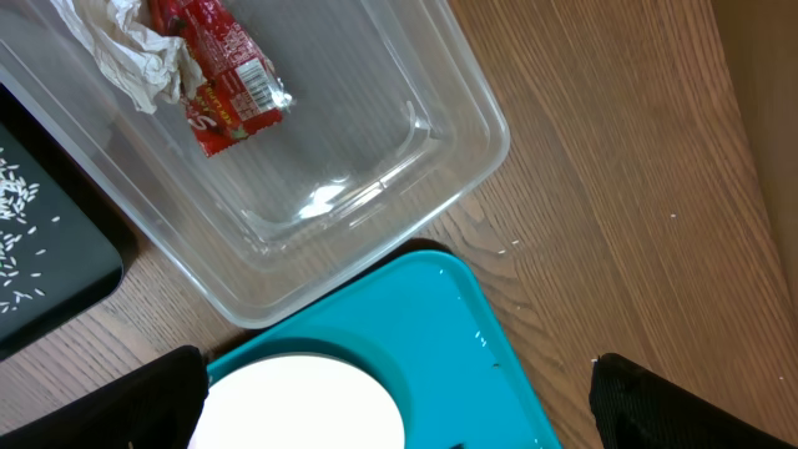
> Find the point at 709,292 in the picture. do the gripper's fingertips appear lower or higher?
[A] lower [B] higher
[A]
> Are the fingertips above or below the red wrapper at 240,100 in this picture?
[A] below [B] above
[A]
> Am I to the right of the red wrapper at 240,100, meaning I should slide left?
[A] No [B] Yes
[B]
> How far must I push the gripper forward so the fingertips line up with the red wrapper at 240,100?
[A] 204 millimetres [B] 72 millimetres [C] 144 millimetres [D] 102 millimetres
[A]
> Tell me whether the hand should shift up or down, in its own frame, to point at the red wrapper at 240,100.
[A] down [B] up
[B]
